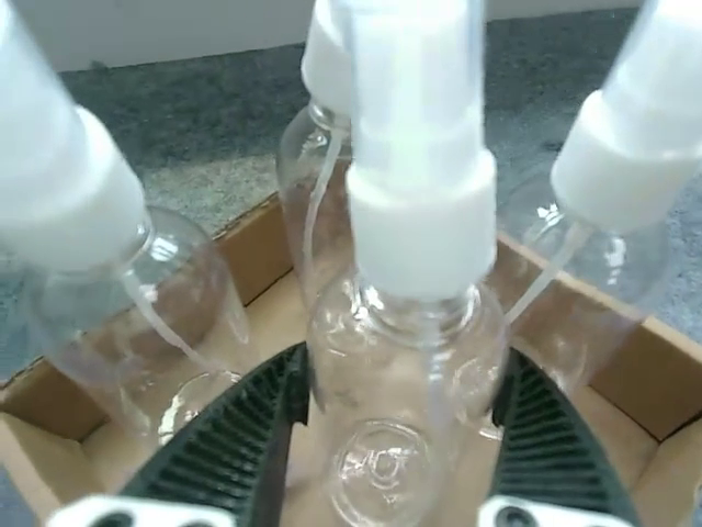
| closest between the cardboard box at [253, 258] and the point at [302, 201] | The point at [302, 201] |
